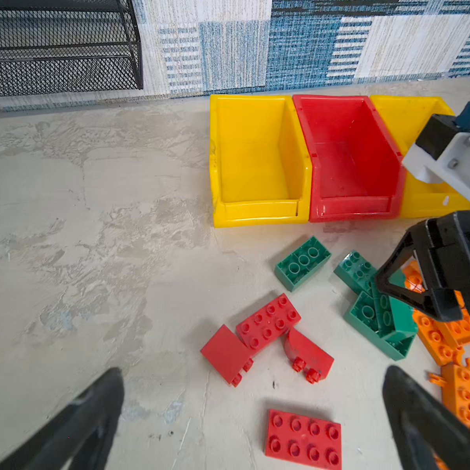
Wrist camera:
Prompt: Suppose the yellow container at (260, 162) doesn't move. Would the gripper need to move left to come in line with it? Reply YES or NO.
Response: NO

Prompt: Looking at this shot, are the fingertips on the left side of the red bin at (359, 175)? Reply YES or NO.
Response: YES

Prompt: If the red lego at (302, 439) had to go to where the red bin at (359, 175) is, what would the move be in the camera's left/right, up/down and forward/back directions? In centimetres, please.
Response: 12.7 centimeters right, then 24.7 centimeters up, then 19.1 centimeters forward

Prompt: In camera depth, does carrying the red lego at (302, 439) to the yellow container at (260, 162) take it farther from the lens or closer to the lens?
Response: Farther

